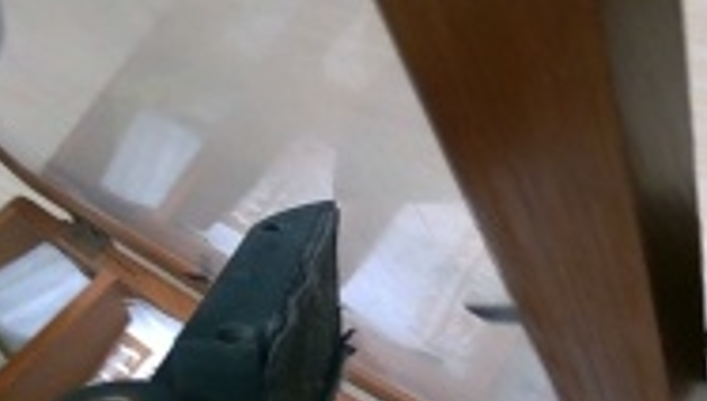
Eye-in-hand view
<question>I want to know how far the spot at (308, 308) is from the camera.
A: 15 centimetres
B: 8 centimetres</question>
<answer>B</answer>
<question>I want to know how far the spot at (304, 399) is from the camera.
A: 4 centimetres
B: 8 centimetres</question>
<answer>B</answer>
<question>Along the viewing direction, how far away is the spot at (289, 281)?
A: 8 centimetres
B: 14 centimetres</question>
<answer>A</answer>
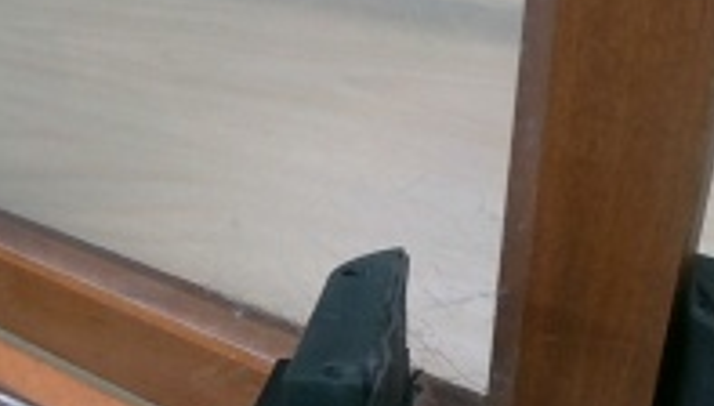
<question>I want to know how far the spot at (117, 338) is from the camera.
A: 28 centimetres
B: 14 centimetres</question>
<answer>B</answer>
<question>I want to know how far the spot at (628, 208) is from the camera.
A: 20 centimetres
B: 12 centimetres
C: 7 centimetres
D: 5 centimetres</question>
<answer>C</answer>
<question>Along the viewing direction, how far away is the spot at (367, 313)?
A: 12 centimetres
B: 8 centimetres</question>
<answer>B</answer>
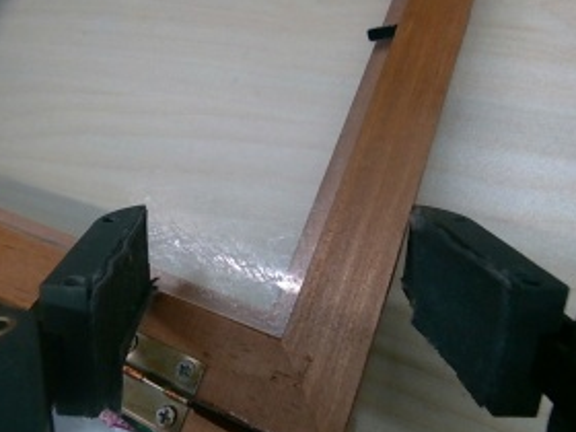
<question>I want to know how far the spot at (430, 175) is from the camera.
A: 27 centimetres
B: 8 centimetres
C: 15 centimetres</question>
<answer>C</answer>
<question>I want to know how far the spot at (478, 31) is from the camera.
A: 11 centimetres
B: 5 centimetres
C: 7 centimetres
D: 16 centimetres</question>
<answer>D</answer>
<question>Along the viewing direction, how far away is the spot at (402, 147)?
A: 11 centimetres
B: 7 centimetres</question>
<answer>A</answer>
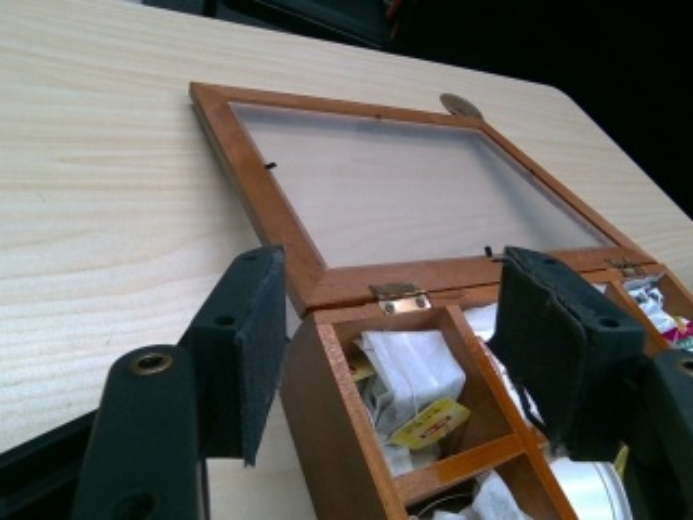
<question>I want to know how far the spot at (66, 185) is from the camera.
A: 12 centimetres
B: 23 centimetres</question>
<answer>B</answer>
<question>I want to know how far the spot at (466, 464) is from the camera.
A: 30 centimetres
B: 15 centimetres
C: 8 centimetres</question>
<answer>B</answer>
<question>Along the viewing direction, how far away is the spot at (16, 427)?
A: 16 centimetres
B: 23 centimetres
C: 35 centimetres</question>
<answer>A</answer>
